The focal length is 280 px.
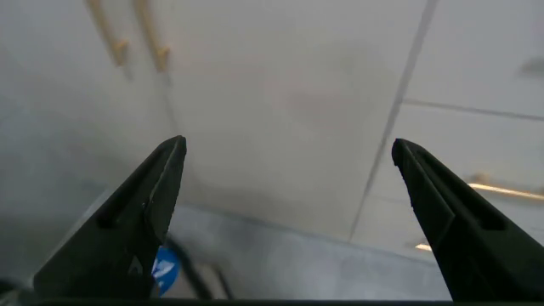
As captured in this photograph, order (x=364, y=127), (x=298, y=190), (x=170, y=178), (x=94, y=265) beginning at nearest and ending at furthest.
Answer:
1. (x=94, y=265)
2. (x=170, y=178)
3. (x=364, y=127)
4. (x=298, y=190)

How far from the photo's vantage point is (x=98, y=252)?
0.069m

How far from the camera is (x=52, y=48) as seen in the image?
51.9 centimetres

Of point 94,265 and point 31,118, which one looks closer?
point 94,265

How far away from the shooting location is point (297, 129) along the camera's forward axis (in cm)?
49.6

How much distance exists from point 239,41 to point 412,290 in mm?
716

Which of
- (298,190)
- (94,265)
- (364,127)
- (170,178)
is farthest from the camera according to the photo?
(298,190)

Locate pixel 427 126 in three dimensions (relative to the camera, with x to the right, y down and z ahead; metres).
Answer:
(0.231, -0.039, 0.412)

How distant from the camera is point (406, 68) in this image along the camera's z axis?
13.82 inches

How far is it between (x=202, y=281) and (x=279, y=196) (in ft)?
0.848

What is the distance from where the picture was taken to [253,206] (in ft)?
2.568

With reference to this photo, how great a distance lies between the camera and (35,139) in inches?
29.05

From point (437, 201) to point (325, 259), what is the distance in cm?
71.9

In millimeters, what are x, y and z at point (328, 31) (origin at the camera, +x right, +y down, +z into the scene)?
(71, -149, 345)

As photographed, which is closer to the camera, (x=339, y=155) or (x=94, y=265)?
(x=94, y=265)

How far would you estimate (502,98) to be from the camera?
34.3 cm

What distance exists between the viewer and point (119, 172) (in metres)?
0.875

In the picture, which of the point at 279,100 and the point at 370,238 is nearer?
the point at 279,100

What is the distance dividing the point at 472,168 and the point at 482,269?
46.5 centimetres

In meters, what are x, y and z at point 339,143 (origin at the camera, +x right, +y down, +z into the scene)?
(0.120, -0.016, 0.491)

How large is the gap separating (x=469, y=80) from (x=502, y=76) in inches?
1.23

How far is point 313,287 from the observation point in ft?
2.324

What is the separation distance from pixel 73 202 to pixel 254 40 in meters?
0.838
